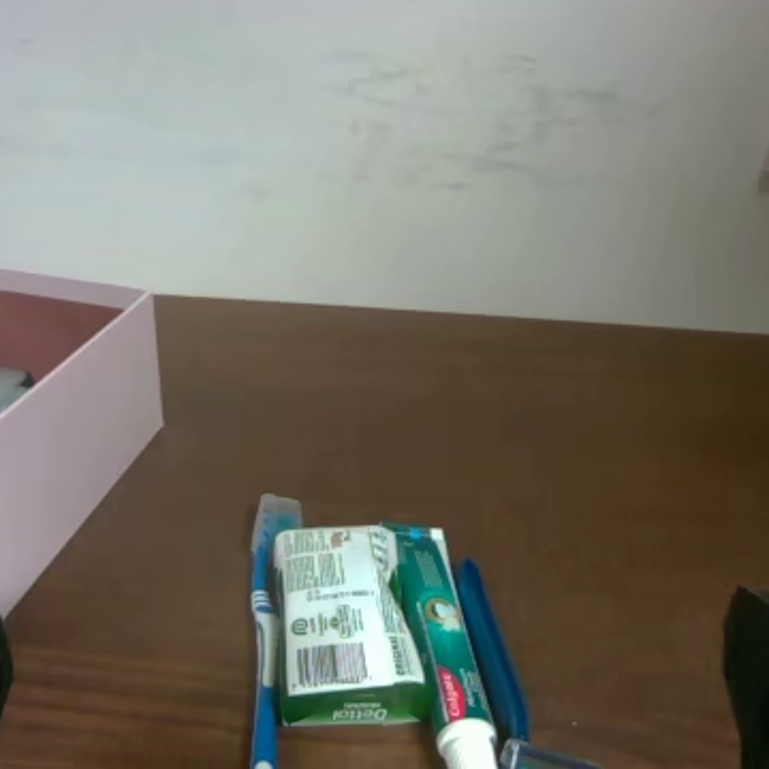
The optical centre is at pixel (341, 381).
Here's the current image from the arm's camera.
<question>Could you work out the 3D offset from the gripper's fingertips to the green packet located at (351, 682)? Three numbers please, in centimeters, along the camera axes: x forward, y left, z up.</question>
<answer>15.6, -0.3, -7.4</answer>
